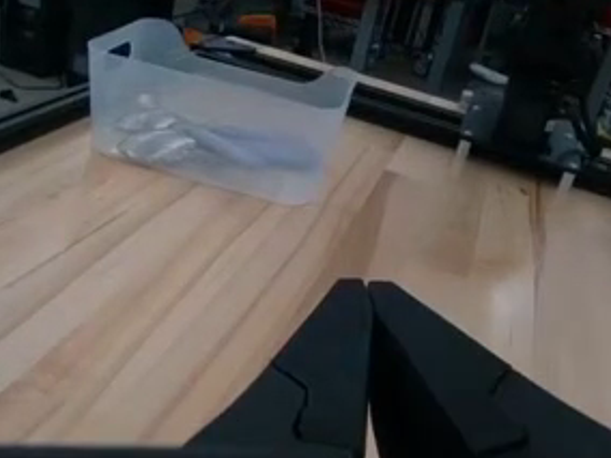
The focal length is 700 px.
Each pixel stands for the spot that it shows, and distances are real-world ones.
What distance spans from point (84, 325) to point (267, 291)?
111 millimetres

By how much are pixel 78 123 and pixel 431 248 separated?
30.5 cm

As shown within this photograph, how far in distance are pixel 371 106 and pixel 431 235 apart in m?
0.256

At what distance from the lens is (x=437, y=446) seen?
0.224 feet

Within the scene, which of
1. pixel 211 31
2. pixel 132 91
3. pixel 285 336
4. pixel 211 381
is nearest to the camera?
pixel 211 381

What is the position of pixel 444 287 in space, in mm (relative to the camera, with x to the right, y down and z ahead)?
(94, 39, 472)

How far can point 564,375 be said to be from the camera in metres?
0.411

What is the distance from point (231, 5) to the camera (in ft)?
9.216

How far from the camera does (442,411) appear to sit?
6.7 cm

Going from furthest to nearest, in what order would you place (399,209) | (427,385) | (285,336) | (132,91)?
(399,209) → (132,91) → (285,336) → (427,385)

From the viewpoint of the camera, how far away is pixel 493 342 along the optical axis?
0.424 meters

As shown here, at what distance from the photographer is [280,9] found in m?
2.882

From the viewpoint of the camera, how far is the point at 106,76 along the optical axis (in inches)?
19.63

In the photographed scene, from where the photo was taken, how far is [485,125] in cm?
72.1

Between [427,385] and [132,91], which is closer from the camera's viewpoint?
[427,385]

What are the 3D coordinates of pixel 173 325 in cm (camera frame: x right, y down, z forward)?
(-7.0, 5.1, 37.2)

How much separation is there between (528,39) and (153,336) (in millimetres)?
478

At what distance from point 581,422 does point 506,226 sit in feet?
1.765

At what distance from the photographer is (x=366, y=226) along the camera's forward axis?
0.526 meters

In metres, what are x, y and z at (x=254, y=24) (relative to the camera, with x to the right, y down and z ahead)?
(-0.201, -0.814, 2.741)

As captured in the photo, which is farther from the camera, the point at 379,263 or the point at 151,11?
the point at 151,11

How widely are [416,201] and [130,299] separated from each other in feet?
0.933

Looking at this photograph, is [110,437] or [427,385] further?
[110,437]
